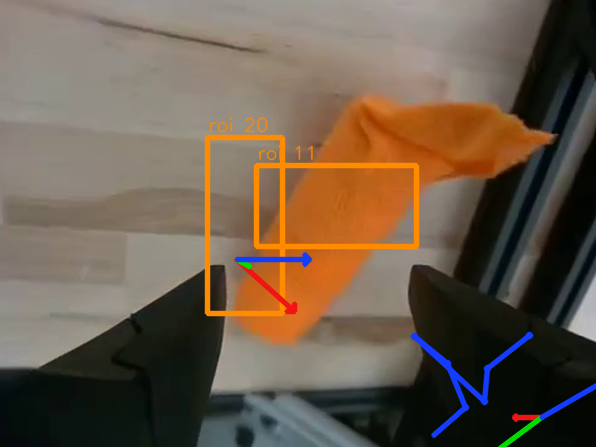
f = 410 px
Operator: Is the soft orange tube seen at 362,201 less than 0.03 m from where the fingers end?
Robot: Nope.
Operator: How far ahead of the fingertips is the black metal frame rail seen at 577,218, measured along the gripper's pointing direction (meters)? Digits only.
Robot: 0.123
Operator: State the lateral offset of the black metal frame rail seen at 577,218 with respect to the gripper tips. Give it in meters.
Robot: right 0.154
